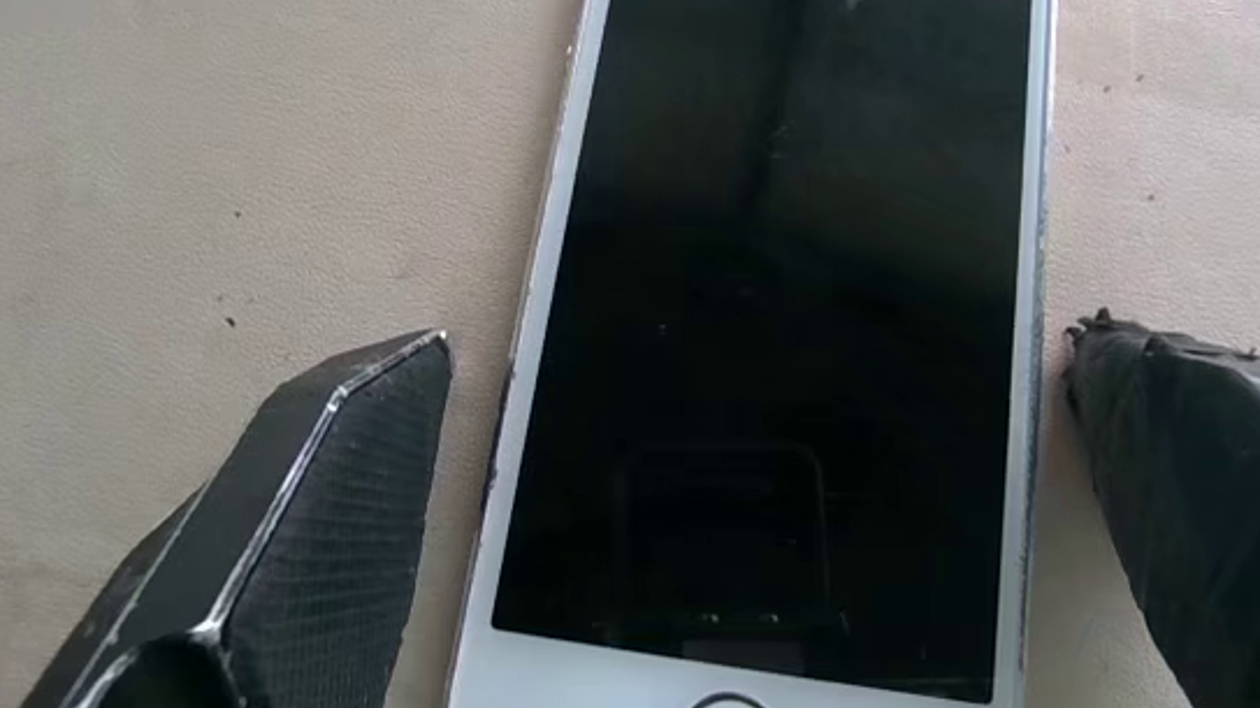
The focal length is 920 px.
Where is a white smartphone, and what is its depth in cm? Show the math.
Pixel: (787, 312)
Opposite edges: (524, 299), (1041, 349)
Size in pixels = sqrt((1041 - 524)^2 + (349 - 299)^2) = 519 px
Real size: about 5.8 cm
Distance = focal length * real size / size in pixels = 920 * 5.8 / 519 = 10.3 cm
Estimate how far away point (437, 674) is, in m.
0.096
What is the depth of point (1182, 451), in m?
0.078
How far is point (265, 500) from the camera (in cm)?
6.3
